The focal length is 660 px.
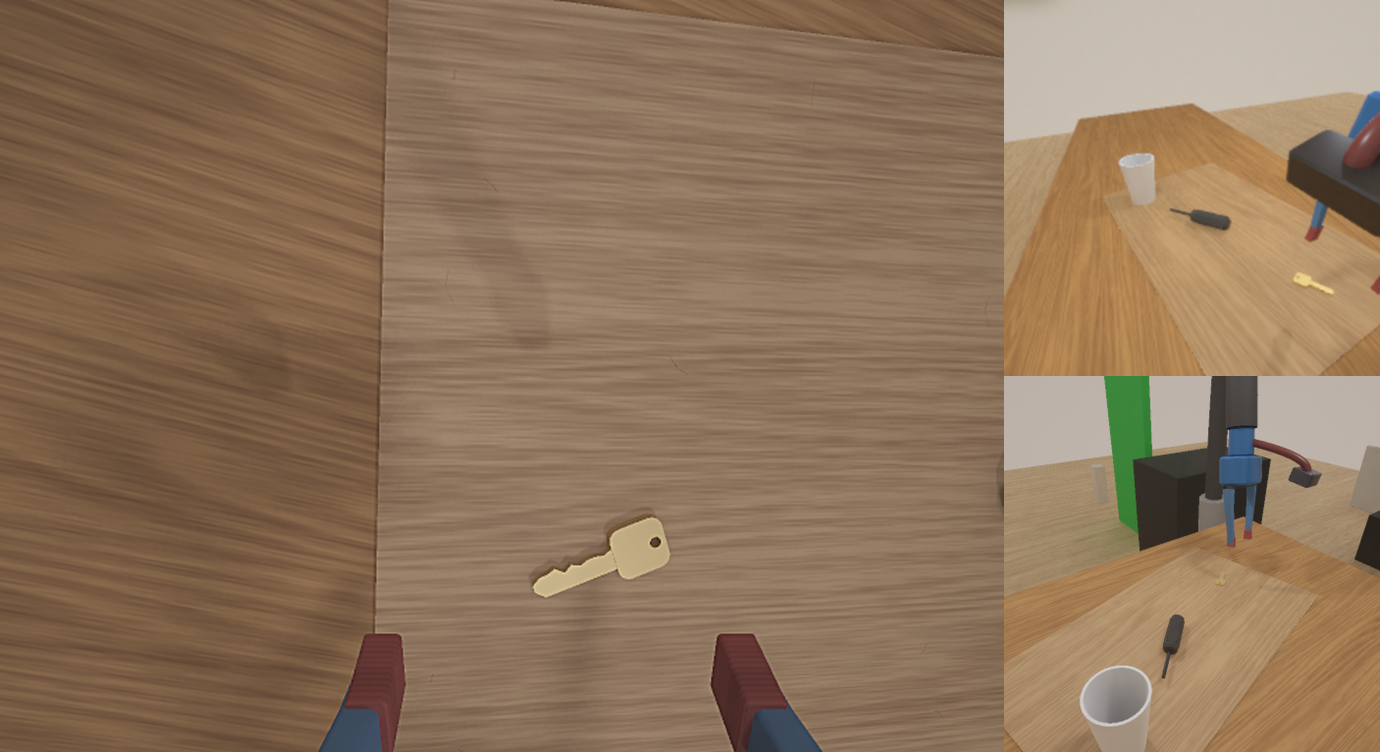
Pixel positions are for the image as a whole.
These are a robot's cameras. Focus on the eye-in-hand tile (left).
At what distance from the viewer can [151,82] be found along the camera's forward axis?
0.588 feet

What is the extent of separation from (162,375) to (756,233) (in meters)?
0.19

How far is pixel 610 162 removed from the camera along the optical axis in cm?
20.3

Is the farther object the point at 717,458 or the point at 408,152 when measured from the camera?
the point at 717,458

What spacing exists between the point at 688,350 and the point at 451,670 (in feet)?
0.44

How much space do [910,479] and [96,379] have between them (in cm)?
27.6

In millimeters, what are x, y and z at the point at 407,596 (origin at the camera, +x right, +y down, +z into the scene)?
(-31, 73, 217)

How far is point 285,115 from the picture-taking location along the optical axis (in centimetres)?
18.7

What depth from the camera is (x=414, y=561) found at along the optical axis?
21.5 cm

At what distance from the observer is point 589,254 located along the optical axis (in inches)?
8.14

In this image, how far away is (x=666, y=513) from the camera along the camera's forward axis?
22.8 centimetres

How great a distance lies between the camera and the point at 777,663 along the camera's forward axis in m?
0.25

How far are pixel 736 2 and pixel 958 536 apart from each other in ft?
0.69

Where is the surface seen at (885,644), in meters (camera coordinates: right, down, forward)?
(0.149, 0.104, 0.255)

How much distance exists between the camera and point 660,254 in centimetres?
21.1

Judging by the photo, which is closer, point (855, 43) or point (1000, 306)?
point (855, 43)

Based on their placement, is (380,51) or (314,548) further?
(314,548)
